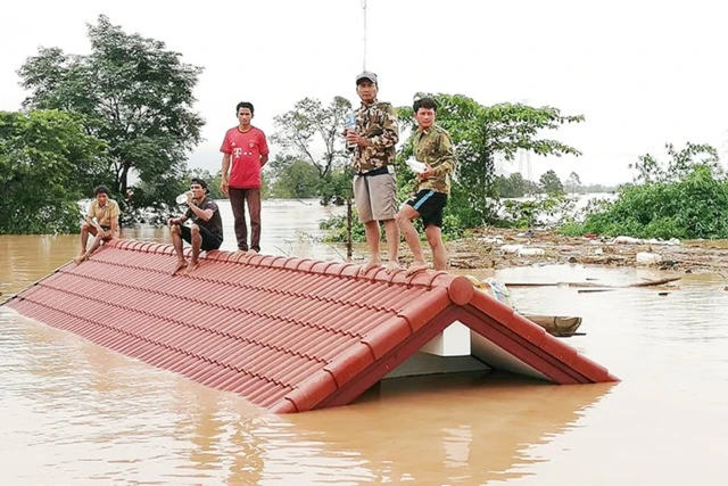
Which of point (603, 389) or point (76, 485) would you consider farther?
point (603, 389)

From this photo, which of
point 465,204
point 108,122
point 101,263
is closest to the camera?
point 101,263

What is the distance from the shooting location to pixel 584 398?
738 cm

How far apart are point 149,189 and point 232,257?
33526mm

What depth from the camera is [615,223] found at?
99.3 ft

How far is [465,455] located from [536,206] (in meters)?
27.9

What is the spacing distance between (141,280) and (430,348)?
5464mm

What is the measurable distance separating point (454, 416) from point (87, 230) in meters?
9.61

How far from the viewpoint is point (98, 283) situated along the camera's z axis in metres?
13.1

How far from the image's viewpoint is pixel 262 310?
900 centimetres

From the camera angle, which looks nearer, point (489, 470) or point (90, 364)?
point (489, 470)

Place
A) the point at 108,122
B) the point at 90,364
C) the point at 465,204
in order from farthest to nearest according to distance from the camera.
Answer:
the point at 108,122
the point at 465,204
the point at 90,364

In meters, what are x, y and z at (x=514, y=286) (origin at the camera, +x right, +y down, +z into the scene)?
(2.38, 0.68, 16.12)

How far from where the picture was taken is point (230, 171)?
38.7 ft

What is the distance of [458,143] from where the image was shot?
1262 inches

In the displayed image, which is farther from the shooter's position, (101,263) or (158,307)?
(101,263)

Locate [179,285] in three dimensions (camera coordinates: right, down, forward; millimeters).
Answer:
(-2010, 458, 11125)

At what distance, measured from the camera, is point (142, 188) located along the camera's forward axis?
43.5 metres

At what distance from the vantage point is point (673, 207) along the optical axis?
29844 mm

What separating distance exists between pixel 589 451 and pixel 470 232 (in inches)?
965

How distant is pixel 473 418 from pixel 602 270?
42.1ft

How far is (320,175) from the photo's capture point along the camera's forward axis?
200 ft

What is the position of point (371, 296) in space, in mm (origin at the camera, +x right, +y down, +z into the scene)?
(58, 416, 7965)
